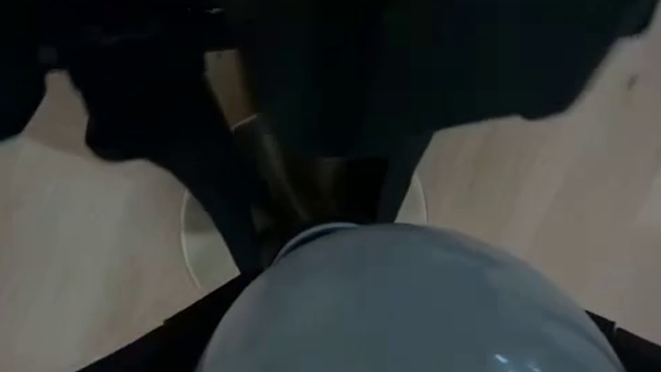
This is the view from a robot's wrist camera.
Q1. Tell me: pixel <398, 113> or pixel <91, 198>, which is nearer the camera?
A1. pixel <398, 113>

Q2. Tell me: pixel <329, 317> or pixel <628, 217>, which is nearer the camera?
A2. pixel <329, 317>

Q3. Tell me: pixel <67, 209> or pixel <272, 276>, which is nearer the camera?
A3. pixel <272, 276>

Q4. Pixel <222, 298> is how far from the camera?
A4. about 8.6 cm

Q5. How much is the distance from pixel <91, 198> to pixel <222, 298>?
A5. about 11.0 cm

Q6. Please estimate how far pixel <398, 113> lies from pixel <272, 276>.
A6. about 3.2 cm

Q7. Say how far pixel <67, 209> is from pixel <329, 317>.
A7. about 15.0 cm

